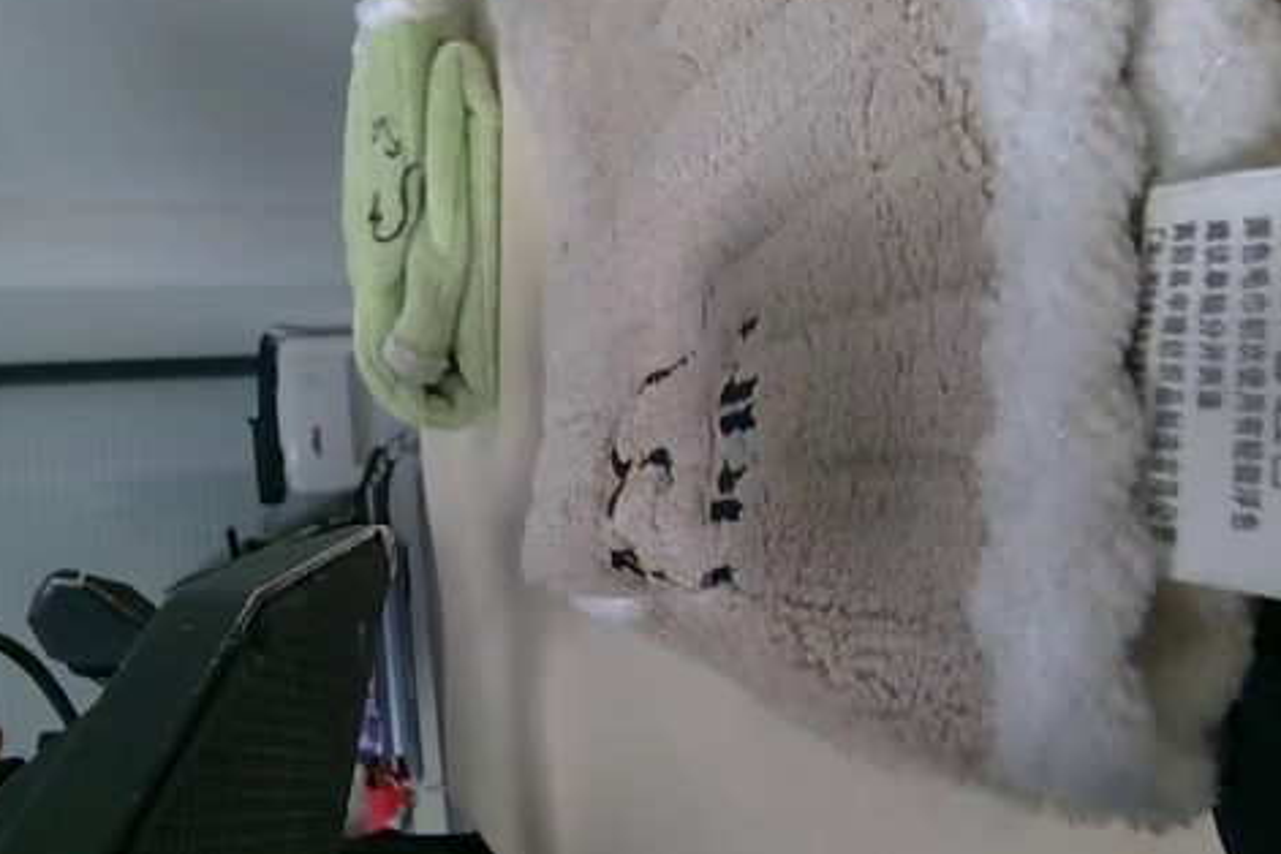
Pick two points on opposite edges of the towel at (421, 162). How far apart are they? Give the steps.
Physical span ≈ 16.0 cm
Edge pixels: (421, 4), (421, 425)
Span in pixels = 425 - 4 = 421 px
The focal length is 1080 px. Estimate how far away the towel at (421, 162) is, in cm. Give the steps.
Distance = focal length · physical span / span in pixels = 1080 · 16.0 / 421 = 41.0 cm
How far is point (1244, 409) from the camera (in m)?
0.06
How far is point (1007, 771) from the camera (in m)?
0.07
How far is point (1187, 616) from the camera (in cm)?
6.9
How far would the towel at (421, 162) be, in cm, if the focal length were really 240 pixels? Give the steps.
Distance = focal length · physical span / span in pixels = 240 · 16.0 / 421 = 9.1 cm
